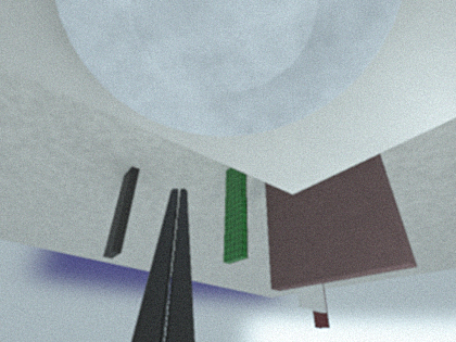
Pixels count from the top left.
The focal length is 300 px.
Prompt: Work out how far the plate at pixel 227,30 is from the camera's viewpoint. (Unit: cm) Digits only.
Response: 25.9

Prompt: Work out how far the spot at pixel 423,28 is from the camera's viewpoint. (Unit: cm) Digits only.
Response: 25.1

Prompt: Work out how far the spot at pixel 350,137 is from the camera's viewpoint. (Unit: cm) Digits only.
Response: 37.2

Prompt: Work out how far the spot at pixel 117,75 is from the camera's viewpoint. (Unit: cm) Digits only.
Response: 29.6

